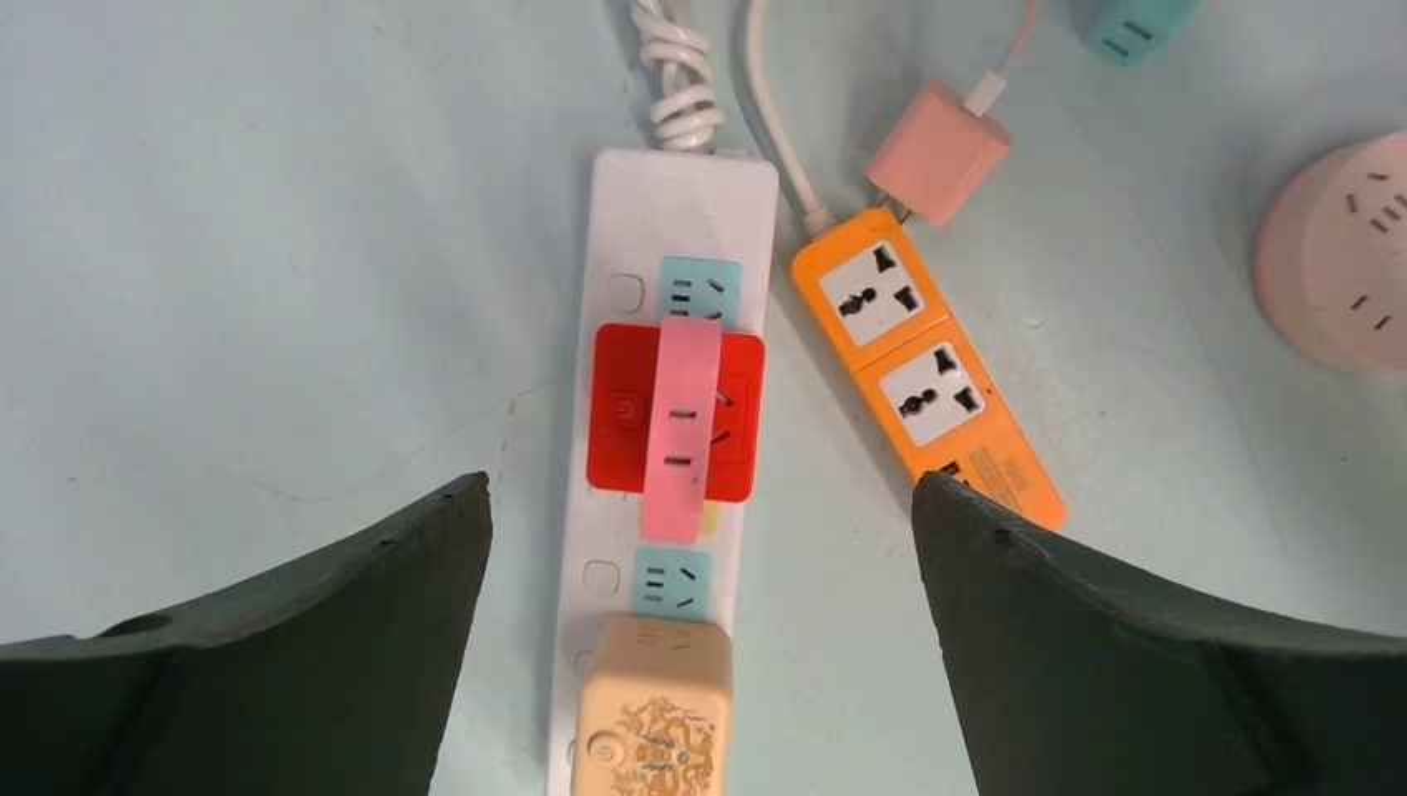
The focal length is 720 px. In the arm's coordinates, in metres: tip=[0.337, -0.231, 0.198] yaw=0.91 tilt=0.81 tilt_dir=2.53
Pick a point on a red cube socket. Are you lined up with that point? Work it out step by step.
Red cube socket: pixel (628, 344)
Going straight down, the gripper lands at: (711, 460)
Offset right in the image ≈ -0.032 m
Offset up in the image ≈ 0.032 m
Image right, in the arm's axes = (cos(yaw), sin(yaw)) = (cos(0.91), sin(0.91)) = (0.614, 0.790)
Image up, in the arm's axes = (-sin(yaw), cos(yaw)) = (-0.790, 0.614)
Move = offset right * image right + offset up * image up = -0.032 * (0.614, 0.790) + 0.032 * (-0.790, 0.614) = (-0.045, -0.006) m
New position = tip + move = (0.337, -0.231) + (-0.045, -0.006) = (0.292, -0.237) m
Distance to move = sqrt((-0.045)^2 + (-0.006)^2) = 0.045 m
Lined up (within 0.02 m)? 0.045 >= 0.02, so no
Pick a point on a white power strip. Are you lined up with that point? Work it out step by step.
White power strip: pixel (681, 206)
Going straight down, the gripper lands at: (711, 460)
Offset right in the image ≈ -0.017 m
Offset up in the image ≈ 0.091 m
Image right, in the arm's axes = (cos(yaw), sin(yaw)) = (cos(0.91), sin(0.91)) = (0.614, 0.790)
Image up, in the arm's axes = (-sin(yaw), cos(yaw)) = (-0.790, 0.614)
Move = offset right * image right + offset up * image up = -0.017 * (0.614, 0.790) + 0.091 * (-0.790, 0.614) = (-0.082, 0.042) m
New position = tip + move = (0.337, -0.231) + (-0.082, 0.042) = (0.255, -0.189) m
Distance to move = sqrt((-0.082)^2 + 0.042^2) = 0.092 m
Lined up (within 0.02 m)? 0.092 >= 0.02, so no
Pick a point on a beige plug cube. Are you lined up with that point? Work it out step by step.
Beige plug cube: pixel (657, 692)
Going straight down, the gripper lands at: (711, 460)
Offset right in the image ≈ -0.022 m
Offset up in the image ≈ -0.093 m
Image right, in the arm's axes = (cos(yaw), sin(yaw)) = (cos(0.91), sin(0.91)) = (0.614, 0.790)
Image up, in the arm's axes = (-sin(yaw), cos(yaw)) = (-0.790, 0.614)
Move = offset right * image right + offset up * image up = -0.022 * (0.614, 0.790) + (-0.093) * (-0.790, 0.614) = (0.060, -0.074) m
New position = tip + move = (0.337, -0.231) + (0.060, -0.074) = (0.397, -0.305) m
Distance to move = sqrt(0.060^2 + (-0.074)^2) = 0.095 m
Lined up (within 0.02 m)? 0.095 >= 0.02, so no
